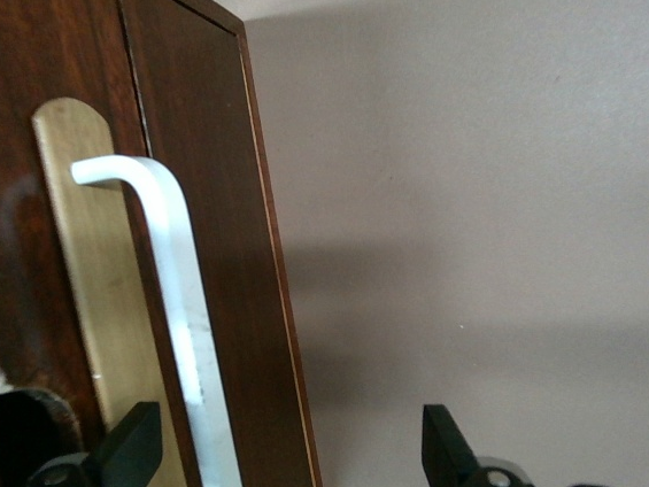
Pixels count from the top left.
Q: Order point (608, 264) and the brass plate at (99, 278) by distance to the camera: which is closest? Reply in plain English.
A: Closer: the brass plate at (99, 278)
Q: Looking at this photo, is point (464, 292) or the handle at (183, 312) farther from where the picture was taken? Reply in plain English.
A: Looks like point (464, 292).
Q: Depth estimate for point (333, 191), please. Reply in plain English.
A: I'd say 280 millimetres.
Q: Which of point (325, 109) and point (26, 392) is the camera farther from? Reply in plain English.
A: Point (325, 109) is the farther one.
